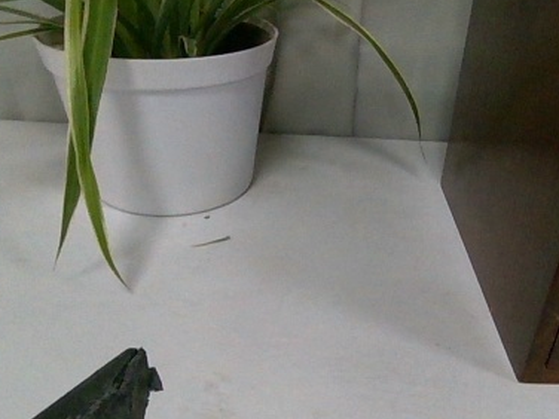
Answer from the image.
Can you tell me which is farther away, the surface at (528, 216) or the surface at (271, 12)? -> the surface at (271, 12)
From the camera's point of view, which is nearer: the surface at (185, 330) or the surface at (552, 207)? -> the surface at (552, 207)
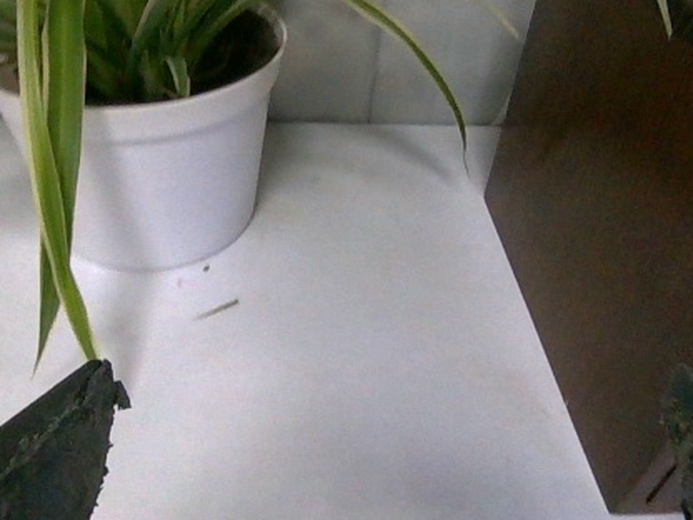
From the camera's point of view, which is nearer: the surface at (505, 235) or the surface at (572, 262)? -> the surface at (572, 262)
